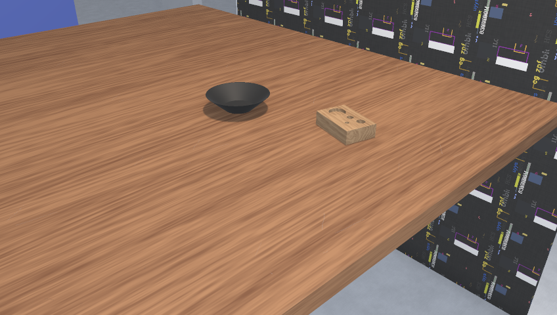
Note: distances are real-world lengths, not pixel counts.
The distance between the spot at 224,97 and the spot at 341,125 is 23 centimeters.
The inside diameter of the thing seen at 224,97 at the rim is 10 centimeters.
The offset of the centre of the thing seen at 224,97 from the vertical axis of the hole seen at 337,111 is 17 centimeters.
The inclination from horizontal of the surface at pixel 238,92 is 41 deg.
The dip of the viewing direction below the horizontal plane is 29 deg.
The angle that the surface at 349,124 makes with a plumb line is 88 deg.
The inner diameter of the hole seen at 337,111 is 3 centimeters.
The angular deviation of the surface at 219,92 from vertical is 49 deg.
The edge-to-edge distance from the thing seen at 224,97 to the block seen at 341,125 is 9 centimeters.
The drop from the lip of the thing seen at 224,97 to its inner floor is 2 centimeters.
